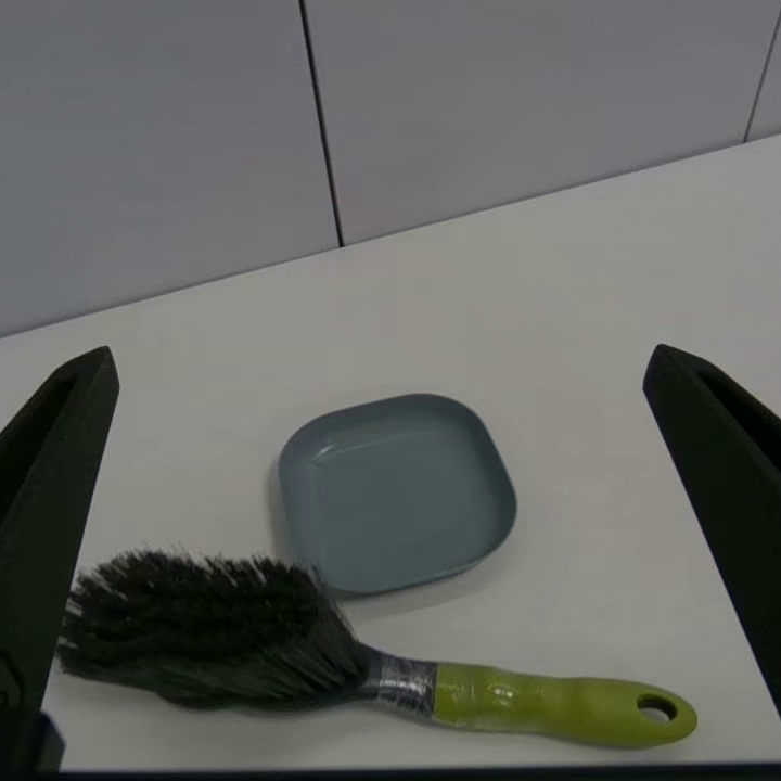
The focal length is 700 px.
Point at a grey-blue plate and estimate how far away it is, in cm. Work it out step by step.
Location: (397, 491)
Edges: (285, 520), (503, 466)
Apparent size = √((503 − 285)² + (520 − 466)²) = 225 px
True size ≈ 13.8 cm
Distance from the camera = focal length × true size / apparent size = 700 × 13.8 / 225 = 42.9 cm
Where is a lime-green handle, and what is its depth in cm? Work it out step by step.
Location: (604, 712)
Edges: (435, 694), (696, 721)
Apparent size = √((696 − 435)² + (721 − 694)²) = 262 px
True size ≈ 11.5 cm
Distance from the camera = focal length × true size / apparent size = 700 × 11.5 / 262 = 30.7 cm
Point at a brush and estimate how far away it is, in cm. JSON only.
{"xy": [219, 632], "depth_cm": 31.3}
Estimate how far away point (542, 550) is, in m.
0.401
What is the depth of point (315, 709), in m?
0.354
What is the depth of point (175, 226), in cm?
59.2
